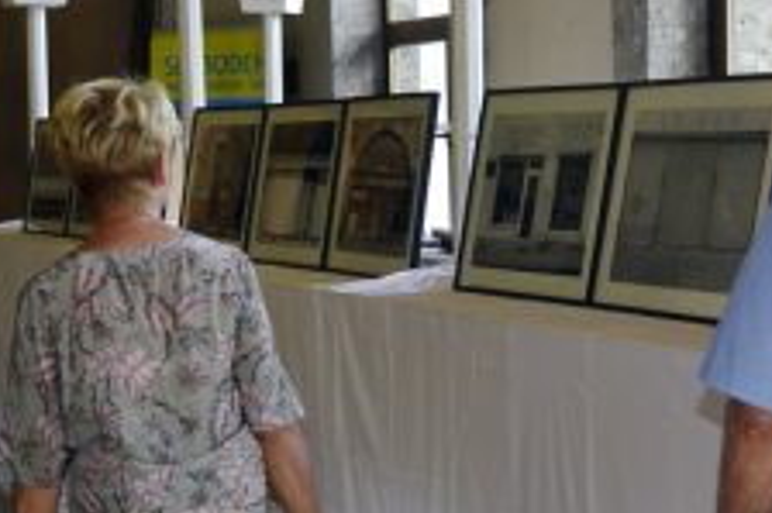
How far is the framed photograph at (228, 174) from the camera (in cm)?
594.5
